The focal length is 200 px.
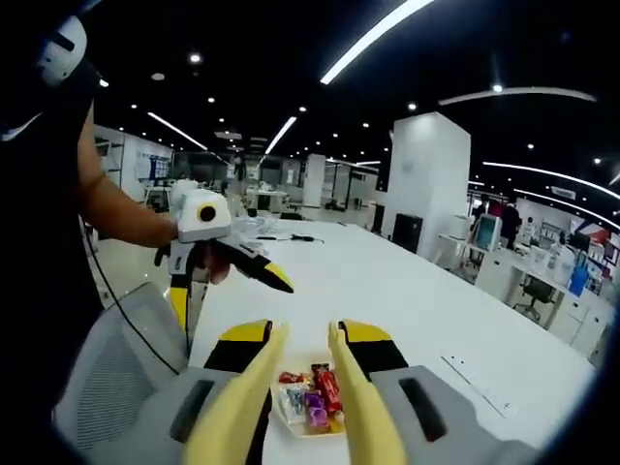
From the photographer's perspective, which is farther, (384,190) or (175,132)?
(175,132)

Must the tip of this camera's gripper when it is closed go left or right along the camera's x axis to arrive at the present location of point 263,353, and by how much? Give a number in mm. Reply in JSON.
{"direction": "left", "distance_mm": 29}

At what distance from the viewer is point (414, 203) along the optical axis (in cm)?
279.3

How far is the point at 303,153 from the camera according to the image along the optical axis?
6.34 m

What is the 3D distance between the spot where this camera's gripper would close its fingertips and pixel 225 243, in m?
0.20

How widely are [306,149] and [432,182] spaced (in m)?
4.74

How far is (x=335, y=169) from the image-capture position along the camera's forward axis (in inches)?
229.72

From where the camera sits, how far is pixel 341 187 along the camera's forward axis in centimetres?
608.2

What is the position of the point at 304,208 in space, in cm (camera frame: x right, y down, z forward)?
(-7.7, -77.4, 639.7)

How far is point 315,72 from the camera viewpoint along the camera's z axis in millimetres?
2324

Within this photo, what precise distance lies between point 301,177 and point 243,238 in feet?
18.87

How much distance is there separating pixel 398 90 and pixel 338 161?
12.322ft

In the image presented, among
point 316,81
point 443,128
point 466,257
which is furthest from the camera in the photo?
point 466,257

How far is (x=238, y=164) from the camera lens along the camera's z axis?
6.10 metres

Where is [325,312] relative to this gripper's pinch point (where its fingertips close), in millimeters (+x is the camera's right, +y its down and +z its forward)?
(41, 176, 439)

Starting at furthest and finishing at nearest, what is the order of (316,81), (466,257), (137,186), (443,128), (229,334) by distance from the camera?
1. (137,186)
2. (466,257)
3. (316,81)
4. (443,128)
5. (229,334)

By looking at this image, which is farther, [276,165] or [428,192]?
[276,165]

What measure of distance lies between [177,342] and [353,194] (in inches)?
238.74

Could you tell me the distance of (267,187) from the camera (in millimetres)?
6358

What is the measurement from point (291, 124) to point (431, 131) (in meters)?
3.30

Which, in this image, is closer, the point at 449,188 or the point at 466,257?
the point at 449,188

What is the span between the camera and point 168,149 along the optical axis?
5.49m

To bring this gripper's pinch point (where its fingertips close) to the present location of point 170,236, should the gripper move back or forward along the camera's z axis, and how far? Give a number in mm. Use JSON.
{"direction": "forward", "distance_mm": 147}

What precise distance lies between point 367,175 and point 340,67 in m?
4.31

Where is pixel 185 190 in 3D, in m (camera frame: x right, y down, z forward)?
(-0.164, -0.058, 0.238)

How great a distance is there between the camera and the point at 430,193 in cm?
248.7

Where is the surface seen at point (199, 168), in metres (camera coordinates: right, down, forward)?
(-3.666, -2.221, 6.019)
